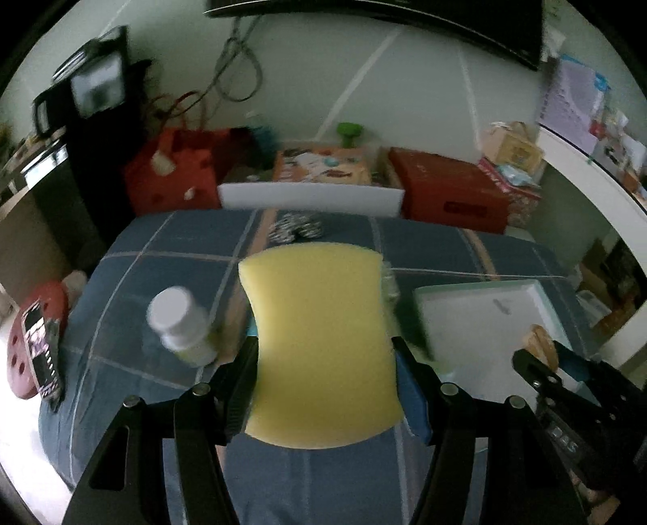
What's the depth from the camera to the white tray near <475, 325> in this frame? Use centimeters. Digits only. 31.9
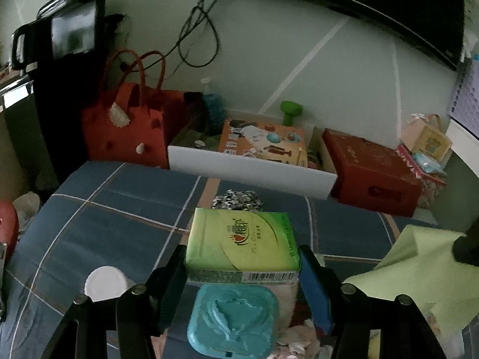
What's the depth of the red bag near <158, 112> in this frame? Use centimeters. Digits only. 42.0
